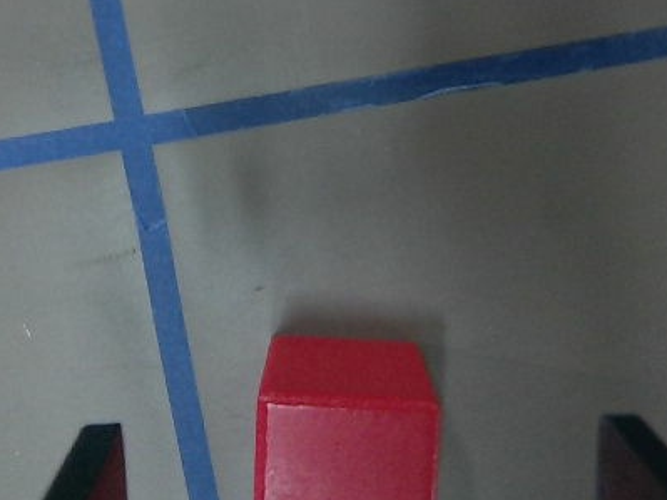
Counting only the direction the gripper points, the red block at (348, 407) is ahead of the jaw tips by 4.6 cm.
